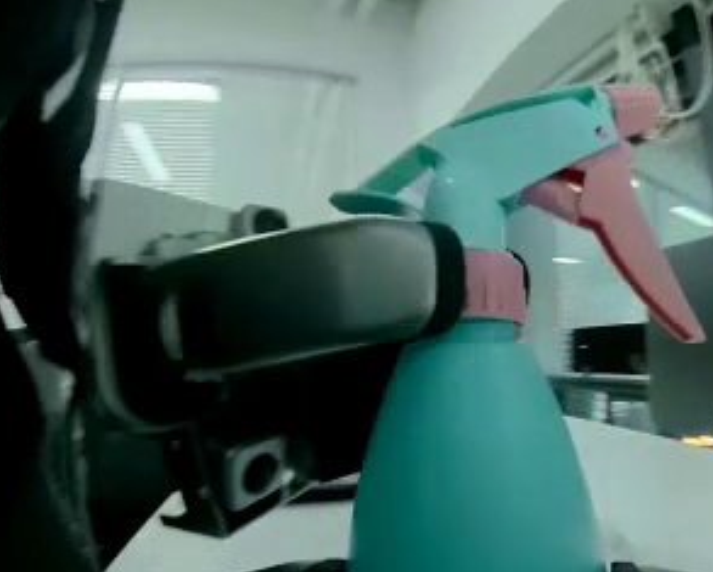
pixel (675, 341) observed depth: 32.5 cm
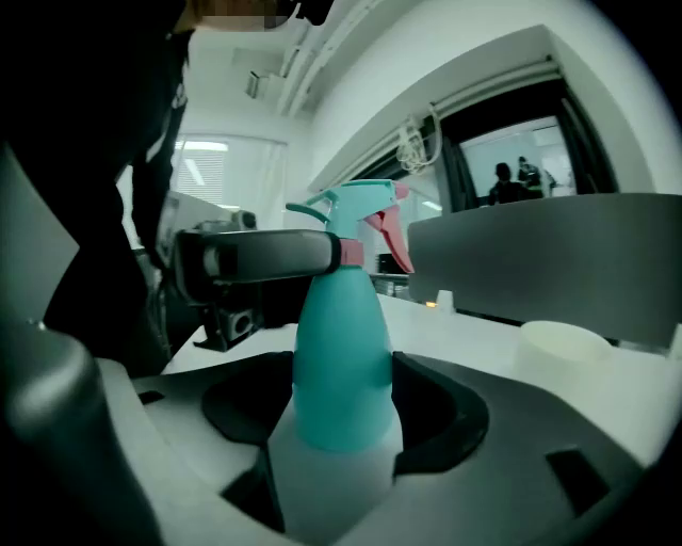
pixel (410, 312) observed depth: 39.2 cm
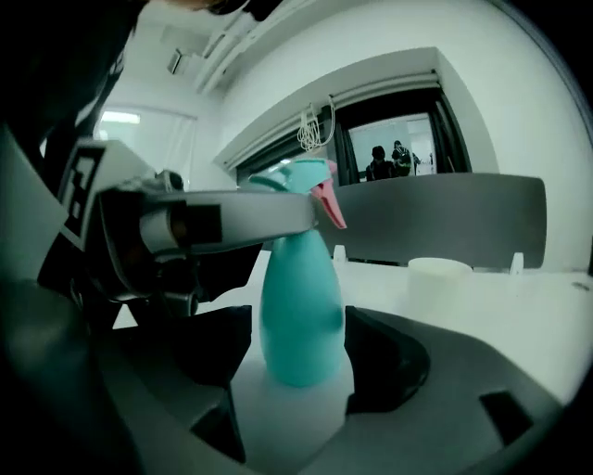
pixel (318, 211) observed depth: 49.8 cm
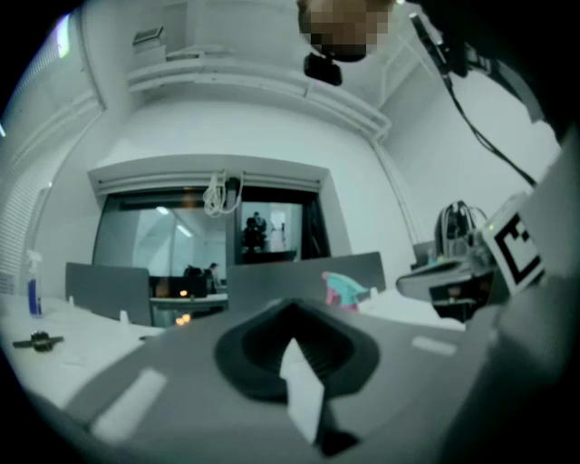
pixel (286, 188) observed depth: 114.9 cm
